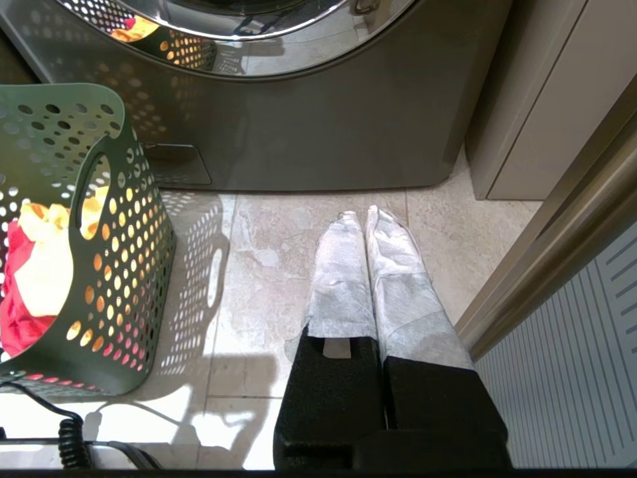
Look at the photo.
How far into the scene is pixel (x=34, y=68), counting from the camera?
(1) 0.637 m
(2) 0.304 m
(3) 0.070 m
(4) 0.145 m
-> (1) 0.637 m
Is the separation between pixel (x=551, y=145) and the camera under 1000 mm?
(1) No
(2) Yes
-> (2) Yes
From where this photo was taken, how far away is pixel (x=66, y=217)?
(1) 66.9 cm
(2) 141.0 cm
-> (1) 66.9 cm
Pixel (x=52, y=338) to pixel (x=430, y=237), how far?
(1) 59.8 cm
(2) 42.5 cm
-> (1) 59.8 cm
